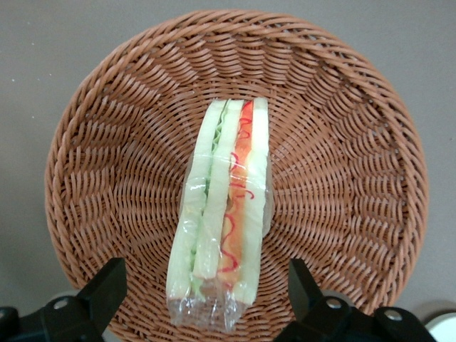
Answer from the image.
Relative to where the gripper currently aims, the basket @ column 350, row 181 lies 4.8 inches to the right and 1.3 inches up.
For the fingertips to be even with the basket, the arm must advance 3.5 inches.
